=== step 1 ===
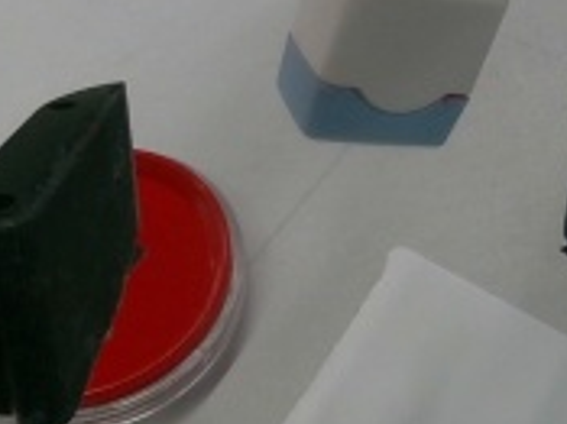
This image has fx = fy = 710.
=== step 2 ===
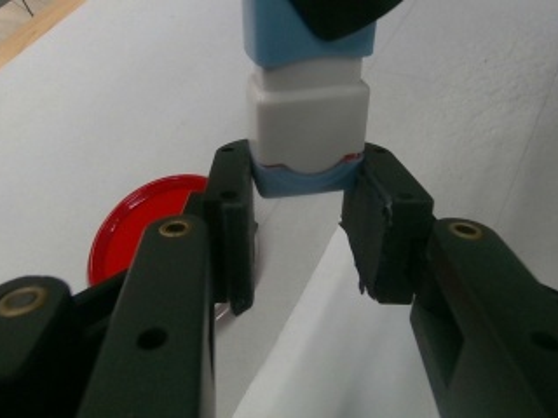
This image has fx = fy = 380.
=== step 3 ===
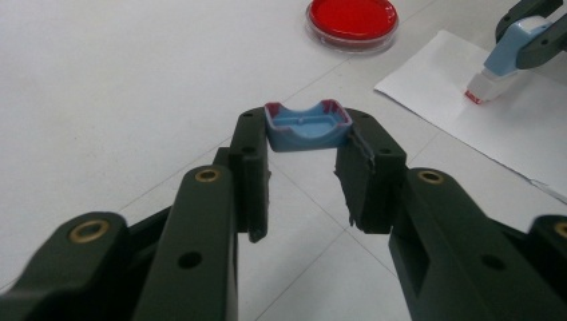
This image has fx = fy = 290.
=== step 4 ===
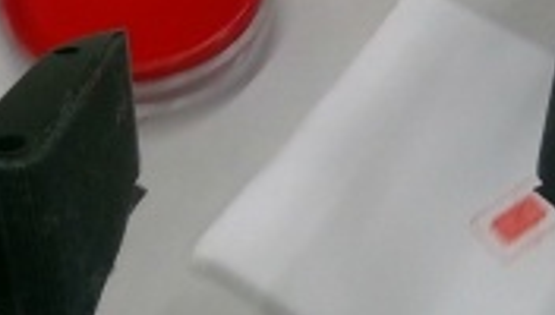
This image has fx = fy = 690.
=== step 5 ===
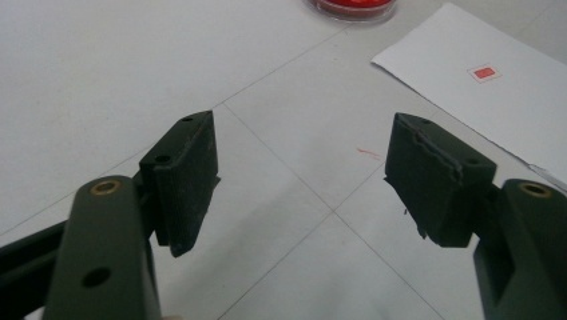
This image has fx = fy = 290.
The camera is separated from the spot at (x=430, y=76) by 7.7 inches.
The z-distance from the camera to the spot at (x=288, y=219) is 5.6 inches.
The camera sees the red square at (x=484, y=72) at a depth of 8.0 inches.
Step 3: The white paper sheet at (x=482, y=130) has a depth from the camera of 7.7 inches.
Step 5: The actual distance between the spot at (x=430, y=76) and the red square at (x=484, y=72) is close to 1.7 inches.
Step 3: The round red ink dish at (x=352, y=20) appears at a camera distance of 9.7 inches.
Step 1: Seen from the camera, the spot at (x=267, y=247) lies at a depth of 7.9 inches.
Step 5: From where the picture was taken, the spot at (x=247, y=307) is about 4.8 inches away.
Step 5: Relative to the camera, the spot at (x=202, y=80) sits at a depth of 7.2 inches.
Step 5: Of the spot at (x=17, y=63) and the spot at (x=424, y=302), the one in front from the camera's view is the spot at (x=424, y=302).
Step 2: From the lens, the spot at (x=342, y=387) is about 5.4 inches away.
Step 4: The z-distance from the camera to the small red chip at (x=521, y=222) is 6.7 inches.
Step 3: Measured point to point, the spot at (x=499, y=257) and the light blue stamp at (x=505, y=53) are 7.0 inches apart.
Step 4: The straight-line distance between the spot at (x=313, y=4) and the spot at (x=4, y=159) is 5.8 inches.
